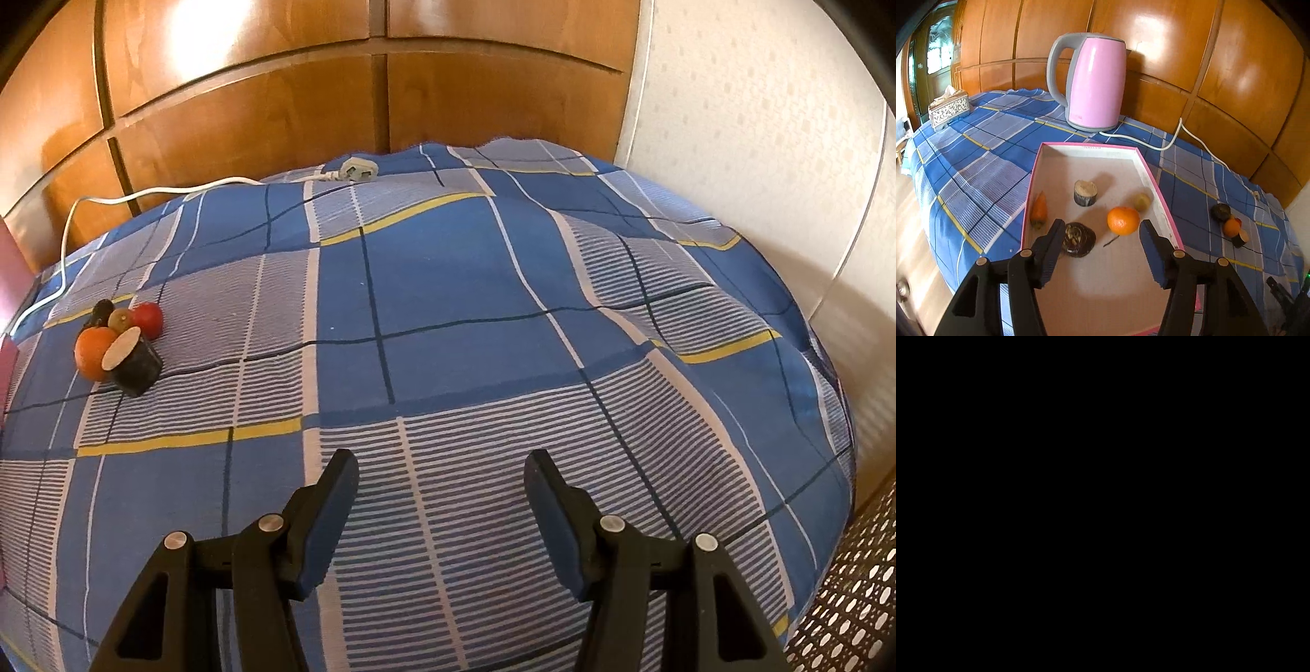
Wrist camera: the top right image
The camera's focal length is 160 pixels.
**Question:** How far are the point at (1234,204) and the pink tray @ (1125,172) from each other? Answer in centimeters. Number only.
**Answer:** 31.5

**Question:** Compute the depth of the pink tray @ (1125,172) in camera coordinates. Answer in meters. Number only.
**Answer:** 0.290

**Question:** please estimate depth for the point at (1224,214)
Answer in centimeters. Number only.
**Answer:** 24.4

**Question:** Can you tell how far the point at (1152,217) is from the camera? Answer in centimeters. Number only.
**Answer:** 22.8

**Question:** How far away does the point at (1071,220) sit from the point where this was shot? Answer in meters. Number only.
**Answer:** 0.204

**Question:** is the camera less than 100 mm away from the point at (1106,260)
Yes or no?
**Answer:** no

